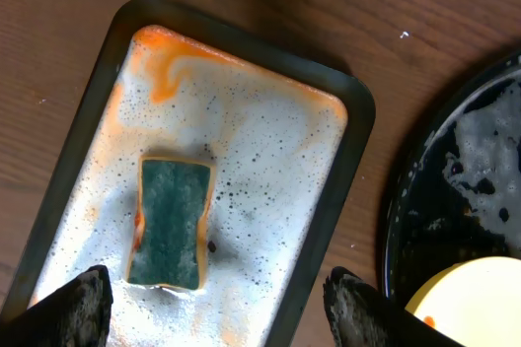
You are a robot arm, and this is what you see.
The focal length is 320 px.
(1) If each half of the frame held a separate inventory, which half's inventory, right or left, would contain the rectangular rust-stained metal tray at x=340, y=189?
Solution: Right.
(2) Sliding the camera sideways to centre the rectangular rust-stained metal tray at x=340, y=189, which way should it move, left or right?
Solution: Right.
